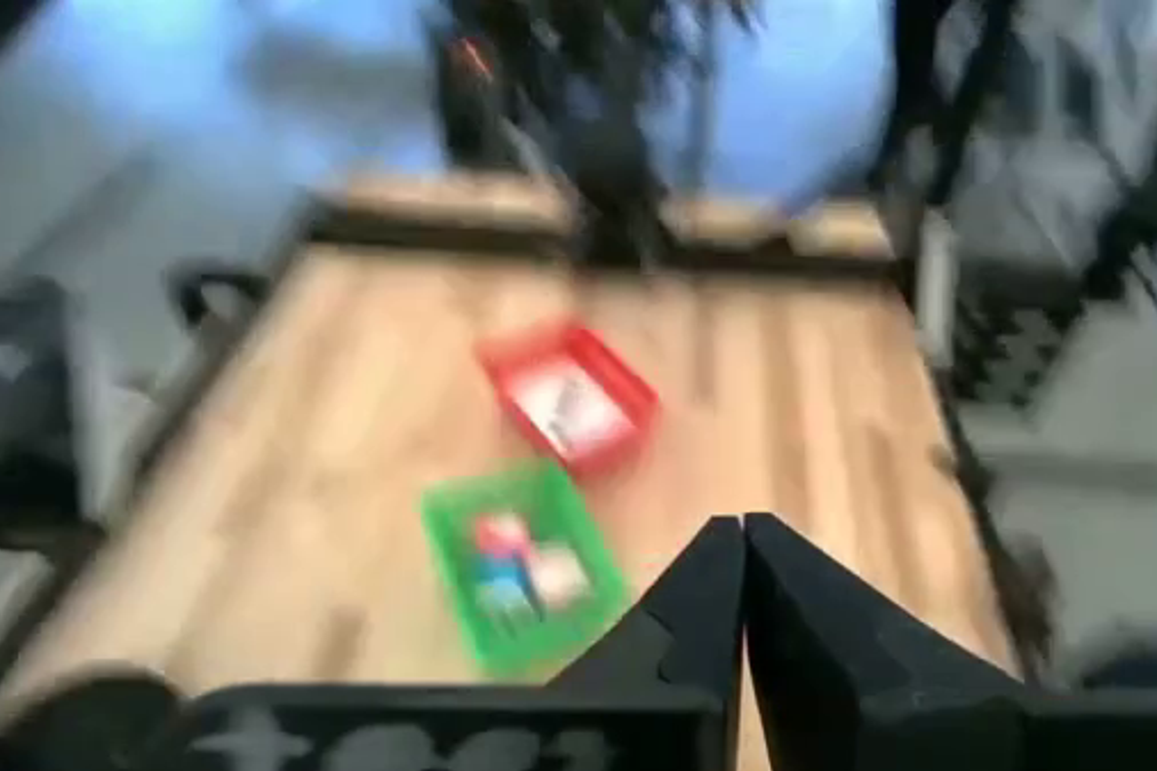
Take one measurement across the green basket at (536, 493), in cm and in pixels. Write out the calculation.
Physical size ~ 11.5 cm
Opposite edges: (452, 592), (599, 535)
Size in the image = sqrt((599 - 452)**2 + (592 - 535)**2) = 158 px
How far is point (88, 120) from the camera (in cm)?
269.5
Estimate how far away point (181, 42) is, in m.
3.210
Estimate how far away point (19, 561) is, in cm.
55.2
